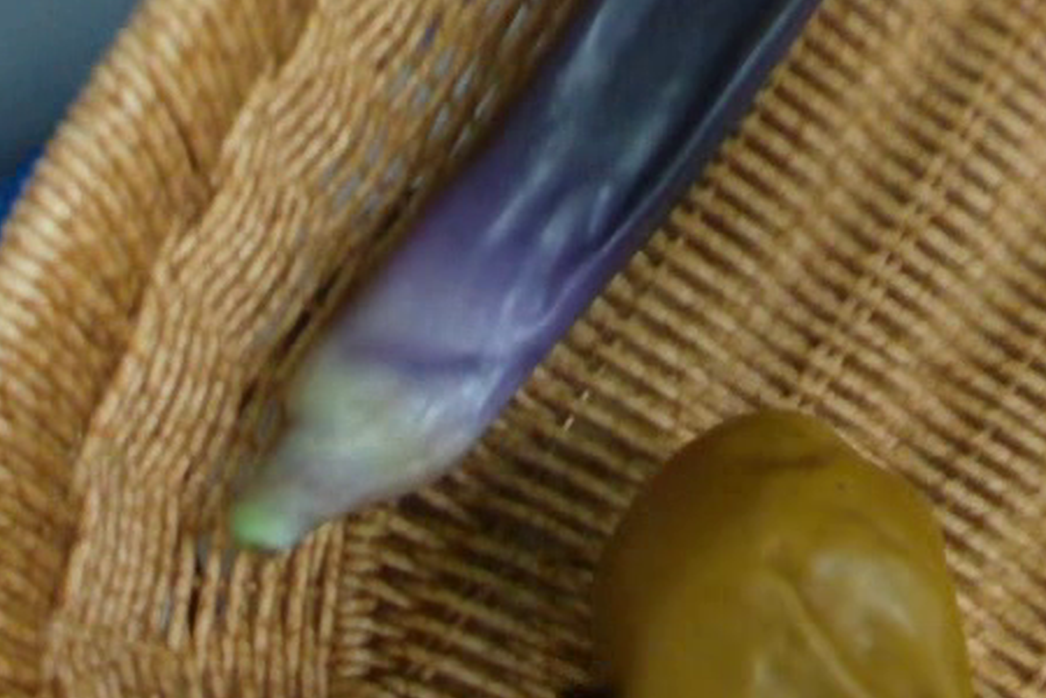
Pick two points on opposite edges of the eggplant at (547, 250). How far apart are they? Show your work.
Actual size ≈ 3.0 cm
Edges: (454, 179), (600, 291)
Size in the image = √((600 − 454)² + (291 − 179)²) = 184 px
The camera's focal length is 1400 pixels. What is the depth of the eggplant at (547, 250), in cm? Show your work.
Depth = focal length × actual size / size in the image = 1400 × 3.0 / 184 = 22.8 cm
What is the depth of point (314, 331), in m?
0.23
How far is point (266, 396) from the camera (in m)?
0.23
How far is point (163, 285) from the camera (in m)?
0.21
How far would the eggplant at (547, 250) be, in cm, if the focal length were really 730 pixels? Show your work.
Depth = focal length × actual size / size in the image = 730 × 3.0 / 184 = 11.9 cm
